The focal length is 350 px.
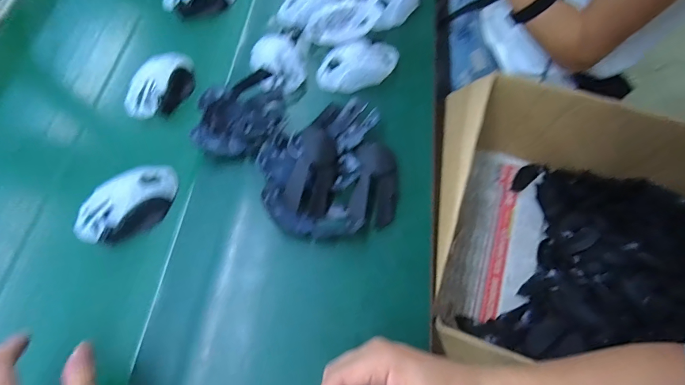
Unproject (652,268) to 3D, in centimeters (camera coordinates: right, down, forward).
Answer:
(47.6, 11.6, 54.3)

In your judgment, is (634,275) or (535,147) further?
(535,147)

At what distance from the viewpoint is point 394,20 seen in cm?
56.6

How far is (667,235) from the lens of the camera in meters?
0.562

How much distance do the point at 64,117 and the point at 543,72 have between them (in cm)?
90.9

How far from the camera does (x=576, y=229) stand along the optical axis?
61.4cm

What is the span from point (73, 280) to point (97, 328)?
103 mm

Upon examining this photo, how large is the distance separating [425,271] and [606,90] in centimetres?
60.6

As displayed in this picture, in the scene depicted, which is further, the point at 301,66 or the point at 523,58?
the point at 523,58

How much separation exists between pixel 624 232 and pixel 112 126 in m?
0.979

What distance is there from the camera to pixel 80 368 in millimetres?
292

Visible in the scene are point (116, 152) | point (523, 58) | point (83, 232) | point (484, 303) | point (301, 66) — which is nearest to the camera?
point (83, 232)

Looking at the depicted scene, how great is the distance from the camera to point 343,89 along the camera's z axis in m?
0.511

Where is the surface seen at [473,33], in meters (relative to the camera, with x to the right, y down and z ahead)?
(0.266, -0.324, 0.721)

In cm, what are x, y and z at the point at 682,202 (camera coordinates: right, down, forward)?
(57.5, 1.7, 59.9)

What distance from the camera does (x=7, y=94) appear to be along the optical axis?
1.986ft

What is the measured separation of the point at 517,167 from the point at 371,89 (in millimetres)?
362

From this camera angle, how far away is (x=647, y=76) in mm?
1295

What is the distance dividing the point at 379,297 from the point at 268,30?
0.453 metres

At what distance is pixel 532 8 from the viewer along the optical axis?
561 millimetres

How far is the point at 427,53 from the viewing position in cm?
55.1

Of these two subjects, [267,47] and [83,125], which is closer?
[267,47]

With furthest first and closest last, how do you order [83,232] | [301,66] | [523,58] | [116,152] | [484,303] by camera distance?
[116,152]
[523,58]
[484,303]
[301,66]
[83,232]
